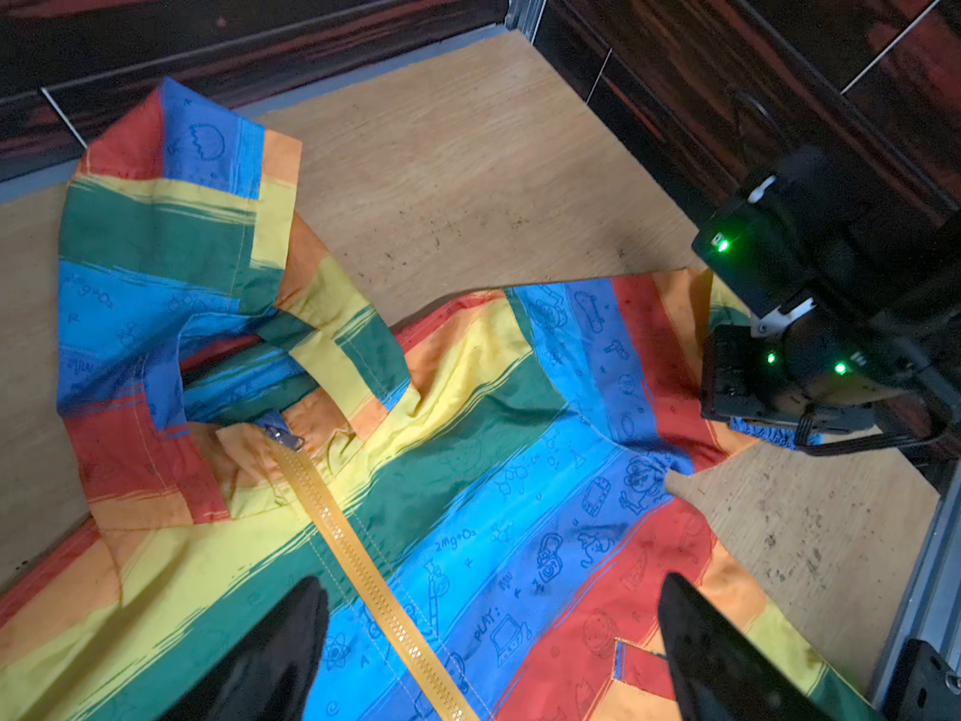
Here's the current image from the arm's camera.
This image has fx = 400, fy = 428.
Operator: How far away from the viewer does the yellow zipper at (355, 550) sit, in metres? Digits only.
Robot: 0.272
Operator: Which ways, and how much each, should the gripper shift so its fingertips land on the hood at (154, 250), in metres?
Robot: 0.232 to the left, 0.025 up and 0.228 forward
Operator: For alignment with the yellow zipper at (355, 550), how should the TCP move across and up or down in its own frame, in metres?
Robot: 0.084 to the left and 0.140 down
